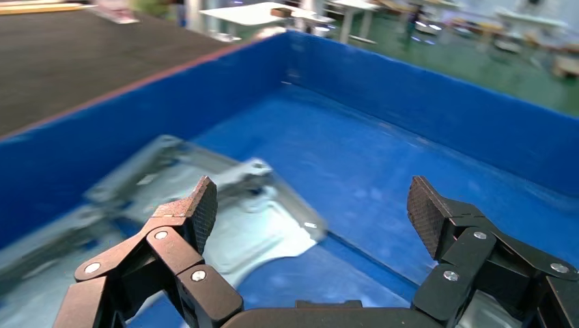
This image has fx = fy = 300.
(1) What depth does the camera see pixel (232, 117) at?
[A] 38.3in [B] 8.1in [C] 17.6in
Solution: [C] 17.6in
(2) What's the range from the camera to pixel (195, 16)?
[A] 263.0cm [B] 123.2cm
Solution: [A] 263.0cm
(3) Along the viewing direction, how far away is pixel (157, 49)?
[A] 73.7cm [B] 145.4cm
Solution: [A] 73.7cm
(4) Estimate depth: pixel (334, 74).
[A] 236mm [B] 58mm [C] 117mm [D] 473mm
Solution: [D] 473mm
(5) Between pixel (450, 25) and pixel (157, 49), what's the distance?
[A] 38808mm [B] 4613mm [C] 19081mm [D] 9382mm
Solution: [B] 4613mm
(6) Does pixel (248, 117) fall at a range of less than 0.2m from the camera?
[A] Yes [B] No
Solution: [B] No
